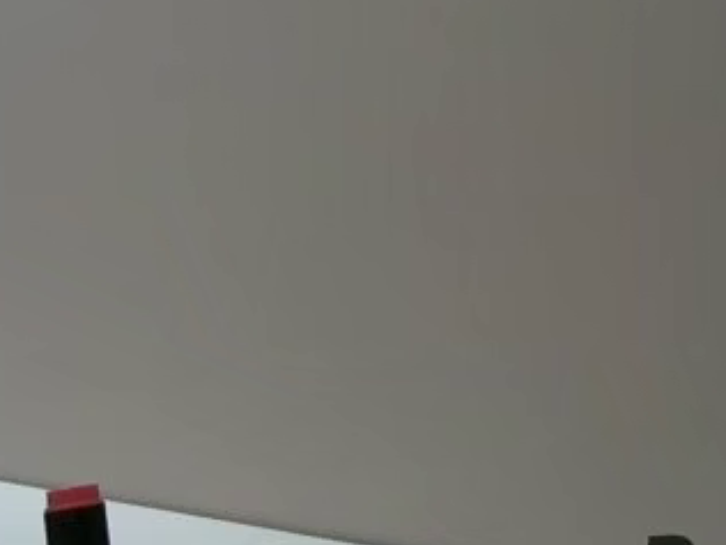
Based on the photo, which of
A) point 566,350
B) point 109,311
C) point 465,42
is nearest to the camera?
point 465,42

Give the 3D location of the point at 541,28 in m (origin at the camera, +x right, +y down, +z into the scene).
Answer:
(0.067, -0.091, 0.335)

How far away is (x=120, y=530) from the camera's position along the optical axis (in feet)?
1.50

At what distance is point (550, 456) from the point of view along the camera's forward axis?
0.40 meters

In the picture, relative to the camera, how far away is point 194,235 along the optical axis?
0.42 m

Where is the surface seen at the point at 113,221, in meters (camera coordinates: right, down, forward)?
(-0.116, -0.023, 0.436)

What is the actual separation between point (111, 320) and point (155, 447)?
72mm

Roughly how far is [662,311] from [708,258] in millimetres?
29

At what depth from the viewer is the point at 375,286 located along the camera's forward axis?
400 millimetres

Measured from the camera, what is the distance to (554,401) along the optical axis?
390 millimetres

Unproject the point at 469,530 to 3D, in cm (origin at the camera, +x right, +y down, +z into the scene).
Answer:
(5.2, 12.4, 42.9)

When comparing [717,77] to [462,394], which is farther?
[462,394]

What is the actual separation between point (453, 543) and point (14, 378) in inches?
9.72

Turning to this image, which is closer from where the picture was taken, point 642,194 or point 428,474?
point 642,194

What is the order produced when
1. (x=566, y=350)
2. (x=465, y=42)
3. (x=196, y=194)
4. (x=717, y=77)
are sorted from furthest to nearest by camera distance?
(x=196, y=194) > (x=566, y=350) > (x=465, y=42) > (x=717, y=77)

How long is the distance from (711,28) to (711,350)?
0.13 metres

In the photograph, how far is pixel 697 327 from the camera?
356mm

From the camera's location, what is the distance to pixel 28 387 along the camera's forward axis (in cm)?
49.2

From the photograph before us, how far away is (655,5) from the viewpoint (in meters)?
0.32

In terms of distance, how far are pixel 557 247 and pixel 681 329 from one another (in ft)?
0.20

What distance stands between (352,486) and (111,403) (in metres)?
0.13

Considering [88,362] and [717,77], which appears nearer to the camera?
[717,77]

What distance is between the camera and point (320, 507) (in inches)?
17.93
